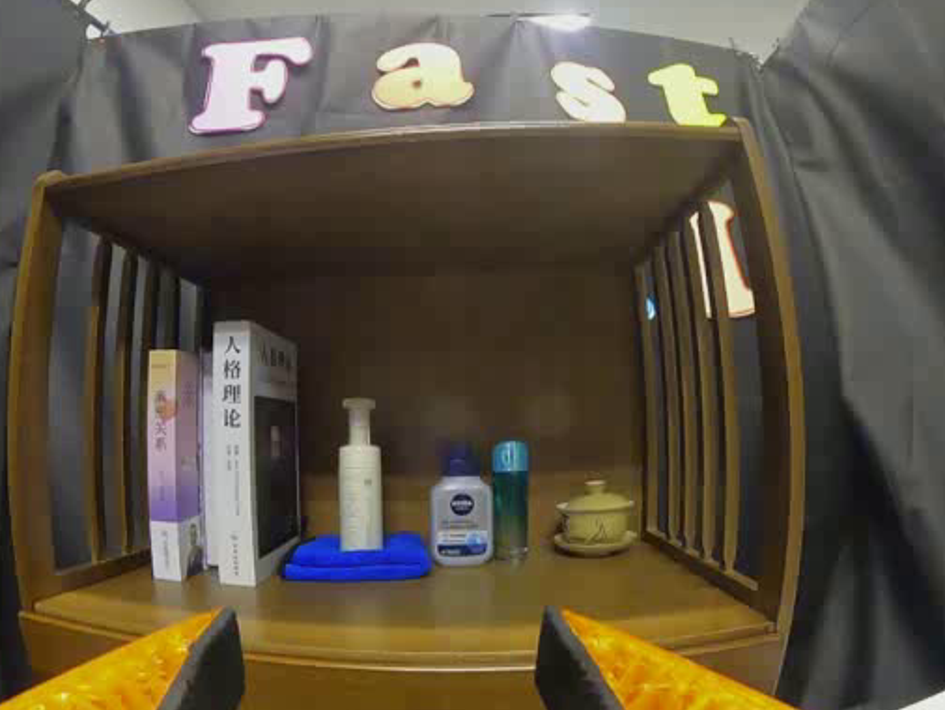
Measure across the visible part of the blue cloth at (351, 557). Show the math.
True span ≈ 13.0 cm
Endpoints: (288, 559), (428, 555)
Apparent span = √((428 - 288)² + (559 - 555)²) = 140 px
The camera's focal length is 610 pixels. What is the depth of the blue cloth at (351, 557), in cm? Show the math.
Depth = focal length · true span / apparent span = 610 · 13.0 / 140 = 56.6 cm
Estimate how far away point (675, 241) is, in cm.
56.0
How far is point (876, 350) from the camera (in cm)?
93.9
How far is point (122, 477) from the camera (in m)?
0.529
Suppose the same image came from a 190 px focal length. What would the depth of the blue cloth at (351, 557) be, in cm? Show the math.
Depth = focal length · true span / apparent span = 190 · 13.0 / 140 = 17.6 cm
